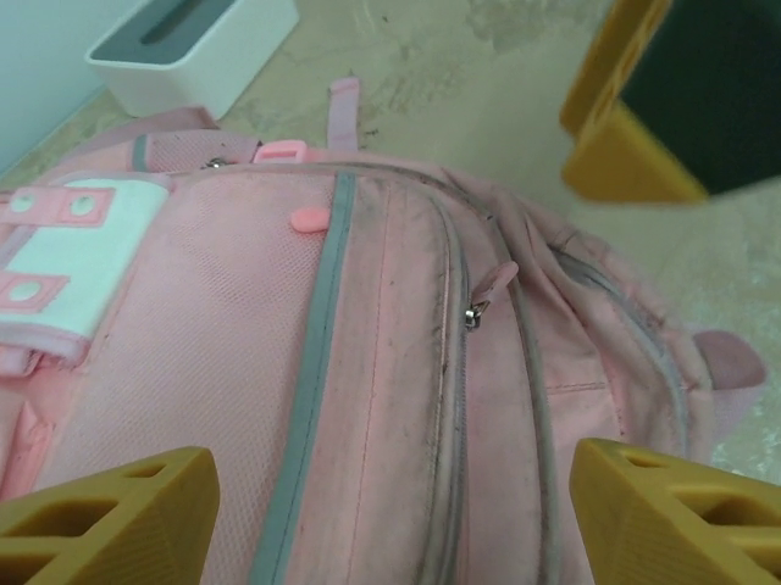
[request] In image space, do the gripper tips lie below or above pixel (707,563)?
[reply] The gripper tips appear above pixel (707,563) in the frame.
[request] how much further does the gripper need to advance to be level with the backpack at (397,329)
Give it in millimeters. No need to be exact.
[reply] 88 millimetres.
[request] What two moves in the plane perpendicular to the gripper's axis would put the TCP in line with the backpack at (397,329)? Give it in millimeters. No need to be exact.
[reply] Right 1 millimetre, down 20 millimetres.
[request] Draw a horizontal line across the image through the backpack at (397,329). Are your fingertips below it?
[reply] Yes.
